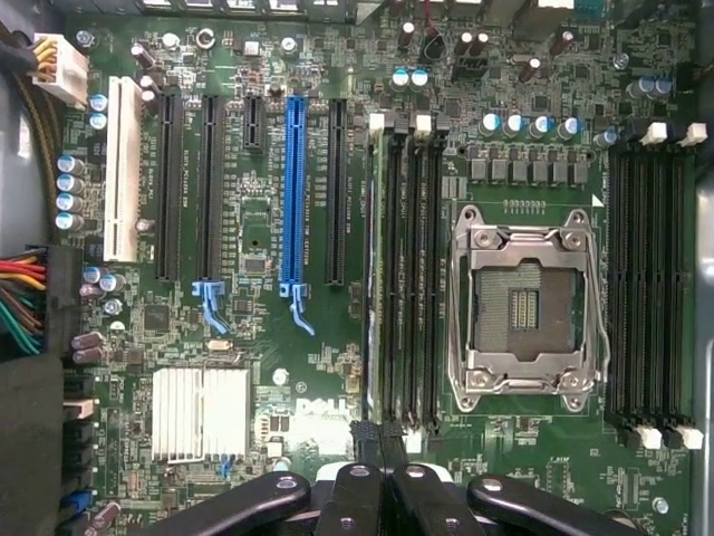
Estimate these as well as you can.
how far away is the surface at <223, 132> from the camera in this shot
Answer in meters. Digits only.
0.217
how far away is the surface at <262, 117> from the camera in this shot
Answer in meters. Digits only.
0.213
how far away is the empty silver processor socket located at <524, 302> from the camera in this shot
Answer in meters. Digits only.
0.219
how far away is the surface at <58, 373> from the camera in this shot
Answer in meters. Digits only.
0.188
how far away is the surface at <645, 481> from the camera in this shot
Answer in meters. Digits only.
0.224
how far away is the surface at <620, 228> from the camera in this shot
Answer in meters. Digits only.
0.222
